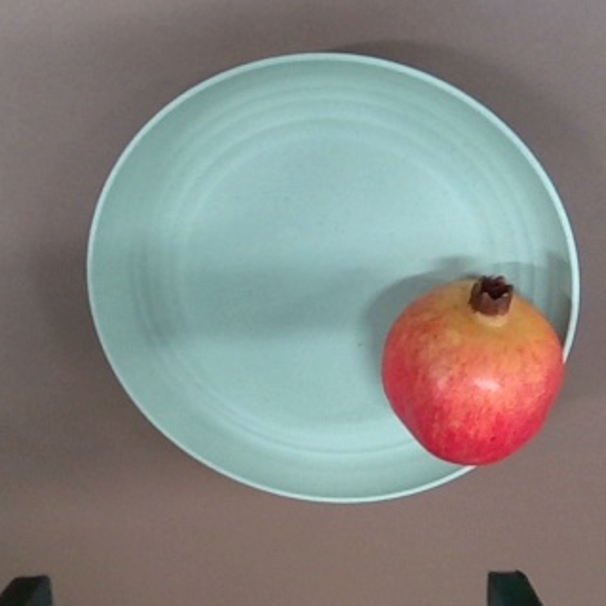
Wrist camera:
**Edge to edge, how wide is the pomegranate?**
0.074 m

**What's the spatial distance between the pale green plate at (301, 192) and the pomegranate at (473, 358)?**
0.111 m

